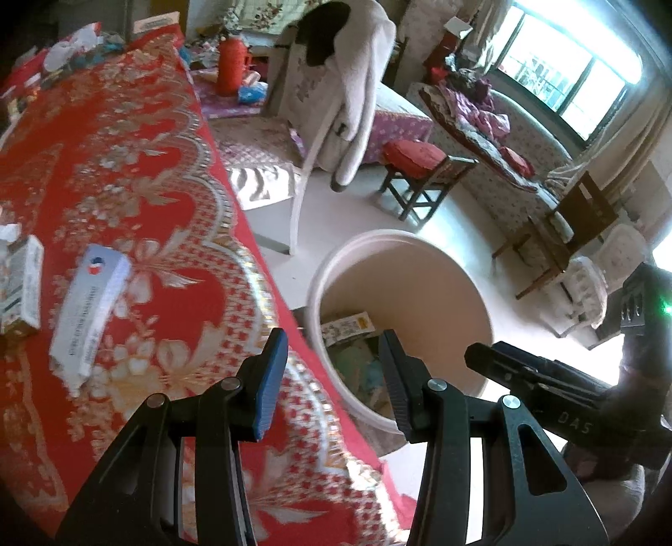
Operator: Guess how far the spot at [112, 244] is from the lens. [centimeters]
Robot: around 18.5 cm
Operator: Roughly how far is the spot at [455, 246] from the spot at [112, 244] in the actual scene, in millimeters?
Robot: around 1663 mm
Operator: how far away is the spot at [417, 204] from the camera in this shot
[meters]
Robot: around 1.420 m
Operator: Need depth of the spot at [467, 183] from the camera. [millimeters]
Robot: around 1935 mm
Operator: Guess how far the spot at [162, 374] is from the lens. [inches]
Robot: around 6.0 in
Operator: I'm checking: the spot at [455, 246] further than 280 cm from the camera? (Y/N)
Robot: N
